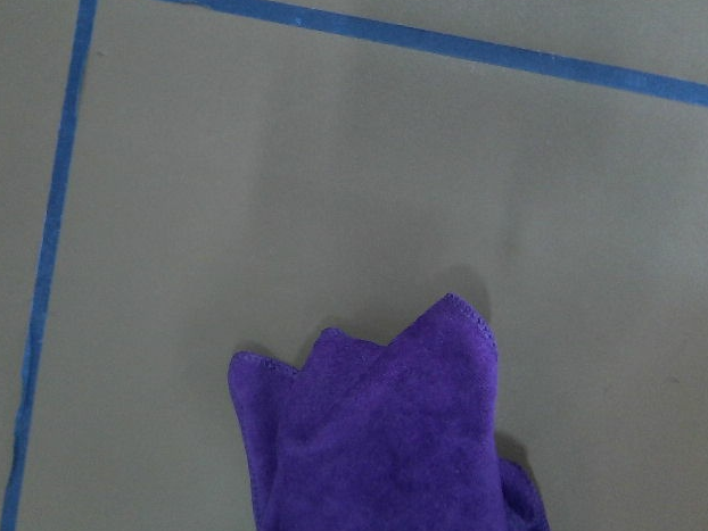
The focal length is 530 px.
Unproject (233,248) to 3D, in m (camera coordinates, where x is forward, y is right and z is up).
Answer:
(0.282, -0.064, 0.009)

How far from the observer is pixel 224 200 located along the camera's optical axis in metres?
0.279

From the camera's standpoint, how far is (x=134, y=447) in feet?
0.990

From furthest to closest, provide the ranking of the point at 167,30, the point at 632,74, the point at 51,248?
the point at 51,248 > the point at 167,30 > the point at 632,74

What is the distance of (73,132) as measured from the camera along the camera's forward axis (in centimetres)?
28.4

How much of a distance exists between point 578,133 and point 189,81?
19.9 cm

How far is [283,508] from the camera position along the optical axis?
0.863ft

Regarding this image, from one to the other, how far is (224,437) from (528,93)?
24.2 centimetres

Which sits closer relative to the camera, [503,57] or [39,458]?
[503,57]

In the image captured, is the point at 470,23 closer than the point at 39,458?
Yes

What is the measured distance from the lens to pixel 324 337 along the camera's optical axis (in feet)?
0.893

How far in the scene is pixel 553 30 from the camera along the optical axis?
9.92 inches

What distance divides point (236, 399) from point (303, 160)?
131mm

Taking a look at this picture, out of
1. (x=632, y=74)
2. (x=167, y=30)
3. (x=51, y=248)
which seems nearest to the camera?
(x=632, y=74)

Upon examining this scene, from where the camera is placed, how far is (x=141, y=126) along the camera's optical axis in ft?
0.917

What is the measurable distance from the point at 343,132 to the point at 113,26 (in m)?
0.134

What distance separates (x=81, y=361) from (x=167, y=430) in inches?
2.49

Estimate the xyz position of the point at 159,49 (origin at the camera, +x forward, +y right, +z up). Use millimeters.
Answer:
(274, -101, 113)

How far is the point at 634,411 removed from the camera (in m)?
0.269

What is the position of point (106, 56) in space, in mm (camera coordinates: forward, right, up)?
(277, -131, 111)

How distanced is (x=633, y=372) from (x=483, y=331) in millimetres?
92

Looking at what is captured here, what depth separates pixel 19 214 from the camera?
29.3cm

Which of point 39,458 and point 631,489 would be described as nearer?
point 631,489
